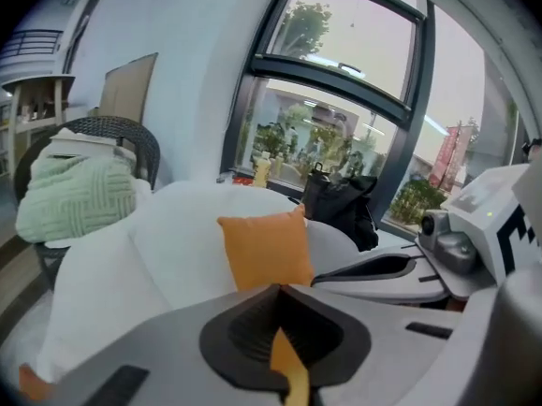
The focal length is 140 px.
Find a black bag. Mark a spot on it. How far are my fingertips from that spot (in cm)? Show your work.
Where the fingertips would meet: at (289, 282), depth ≈ 11.0 cm
Black bag: at (340, 205), depth ≈ 47.0 cm
Ahead = object depth - fingertip depth = 47.0 - 11.0 = 36.0 cm
Right of the fingertips ≈ 20.5 cm
Down from the fingertips ≈ -9.7 cm
Distance = √(ahead² + right² + down²) = √(36.0² + 20.5² + (-9.7)²) = 42.5 cm
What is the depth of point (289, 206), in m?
0.420
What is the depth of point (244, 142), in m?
0.800
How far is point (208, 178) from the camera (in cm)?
64.6
